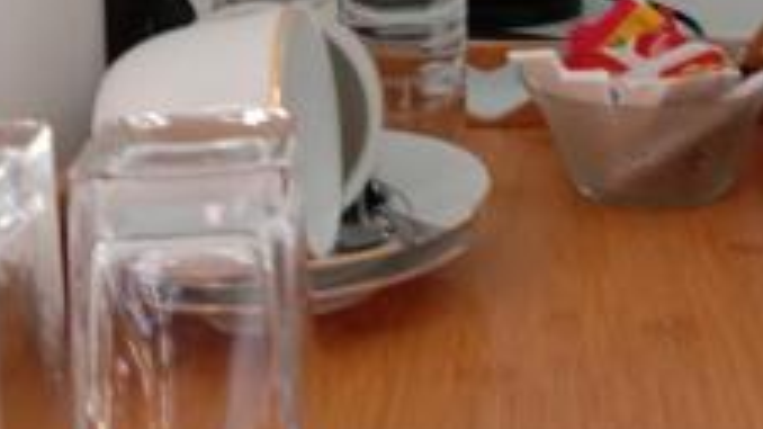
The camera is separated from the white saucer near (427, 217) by 82cm.
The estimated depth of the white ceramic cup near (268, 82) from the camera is 75cm.
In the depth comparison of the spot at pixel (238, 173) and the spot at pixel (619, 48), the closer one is the spot at pixel (238, 173).
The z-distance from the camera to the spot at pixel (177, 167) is 65cm.
